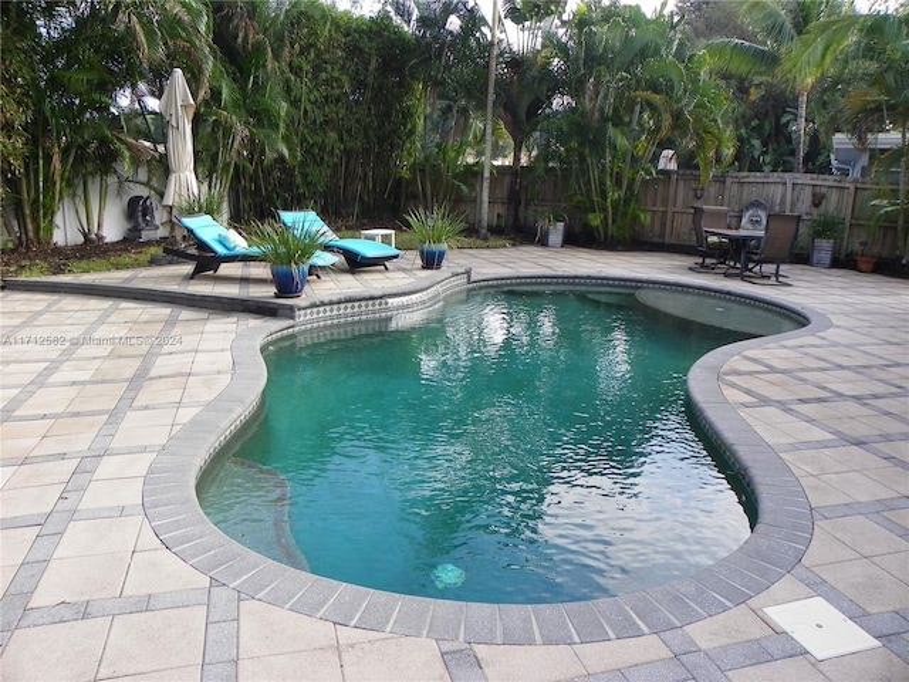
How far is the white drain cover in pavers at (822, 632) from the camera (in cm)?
233.8
